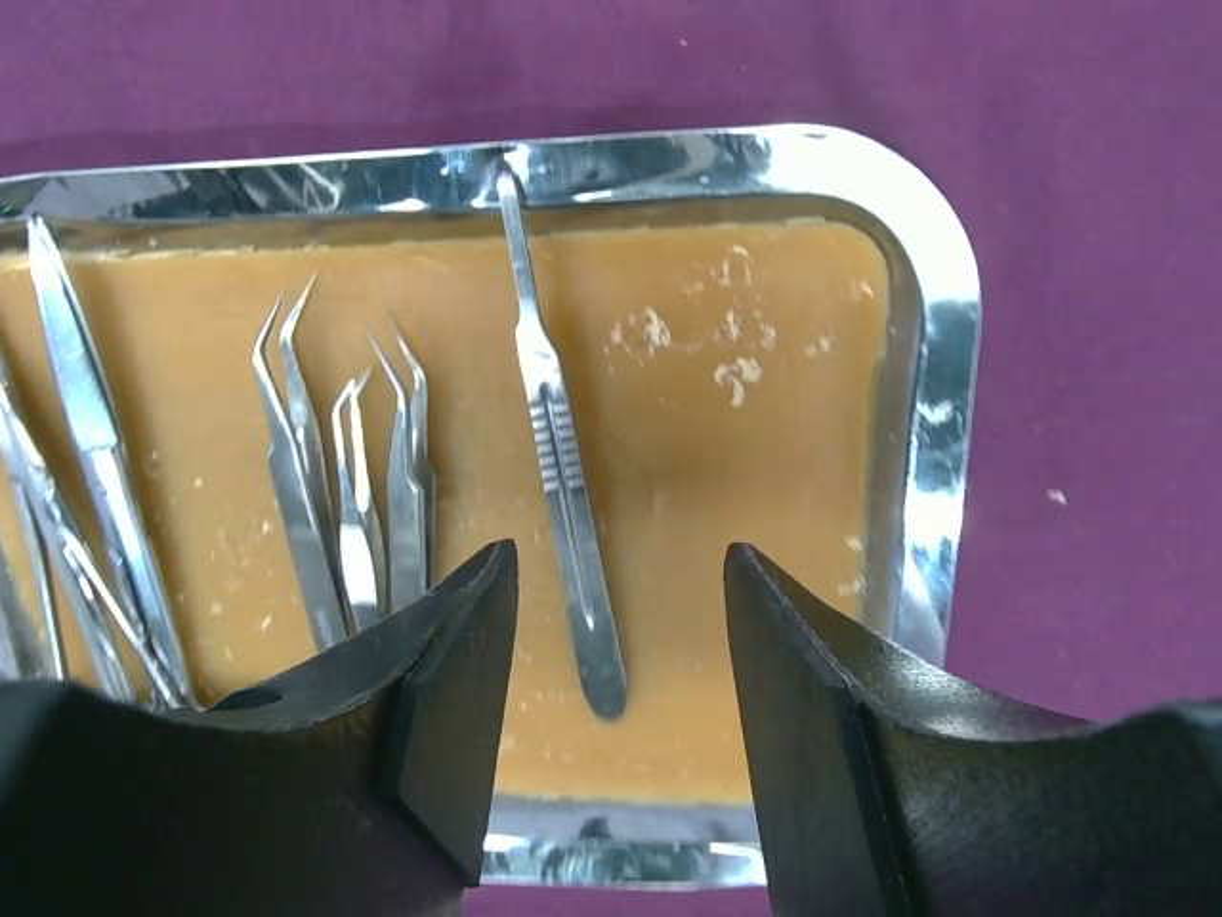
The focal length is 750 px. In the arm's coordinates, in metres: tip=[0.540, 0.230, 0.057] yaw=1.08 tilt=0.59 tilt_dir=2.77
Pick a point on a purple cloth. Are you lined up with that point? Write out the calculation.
Purple cloth: pixel (1062, 119)
Where the gripper would land: (631, 508)
Gap right in the picture ≈ 0.085 m
Gap up in the picture ≈ 0.084 m
Picture right, in the arm's axes = (cos(yaw), sin(yaw)) = (cos(1.08), sin(1.08)) = (0.471, 0.882)
Picture up, in the arm's axes = (-sin(yaw), cos(yaw)) = (-0.882, 0.471)
Move = gap right × picture right + gap up × picture up = 0.085 × (0.471, 0.882) + 0.084 × (-0.882, 0.471) = (-0.034, 0.115) m
Target = tip + move = (0.540, 0.230) + (-0.034, 0.115) = (0.506, 0.345) m
Distance to move = √((-0.034)² + 0.115²) = 0.120 m
Lined up (within 0.02 m)? 0.120 ≥ 0.02, so no
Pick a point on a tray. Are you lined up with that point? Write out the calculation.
Tray: pixel (791, 170)
Where the gripper would land: (631, 508)
Gap right in the picture ≈ 0.032 m
Gap up in the picture ≈ 0.074 m
Picture right, in the arm's axes = (cos(yaw), sin(yaw)) = (cos(1.08), sin(1.08)) = (0.471, 0.882)
Picture up, in the arm's axes = (-sin(yaw), cos(yaw)) = (-0.882, 0.471)
Move = gap right × picture right + gap up × picture up = 0.032 × (0.471, 0.882) + 0.074 × (-0.882, 0.471) = (-0.050, 0.063) m
Target = tip + move = (0.540, 0.230) + (-0.050, 0.063) = (0.490, 0.293) m
Distance to move = √((-0.050)² + 0.063²) = 0.080 m
Lined up (within 0.02 m)? 0.080 ≥ 0.02, so no
